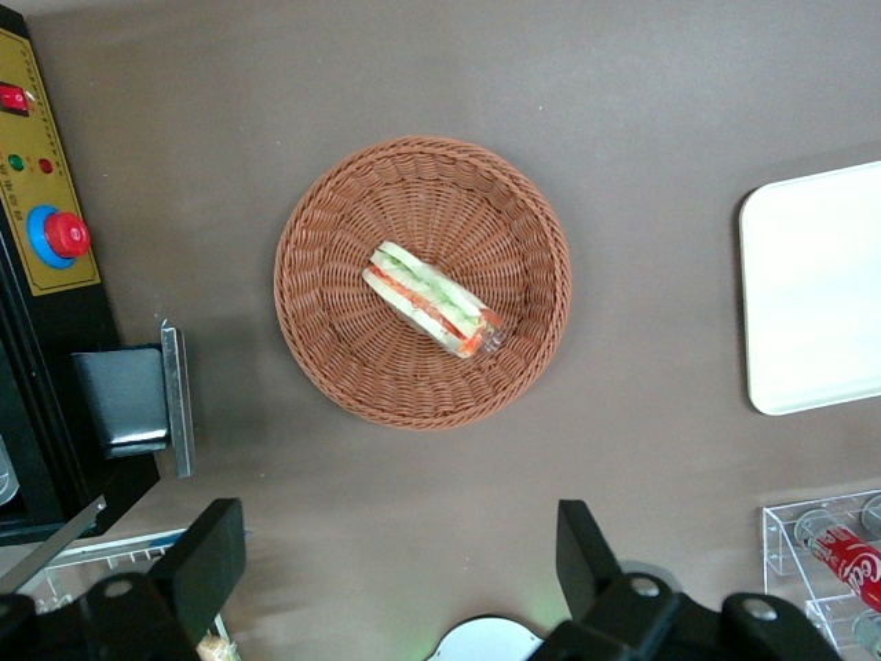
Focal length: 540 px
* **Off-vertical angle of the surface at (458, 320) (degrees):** 51°
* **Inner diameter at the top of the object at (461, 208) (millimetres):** 274 millimeters
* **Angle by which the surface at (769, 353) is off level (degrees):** 0°
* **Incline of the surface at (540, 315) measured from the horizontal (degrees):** 61°
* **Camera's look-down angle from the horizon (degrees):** 75°
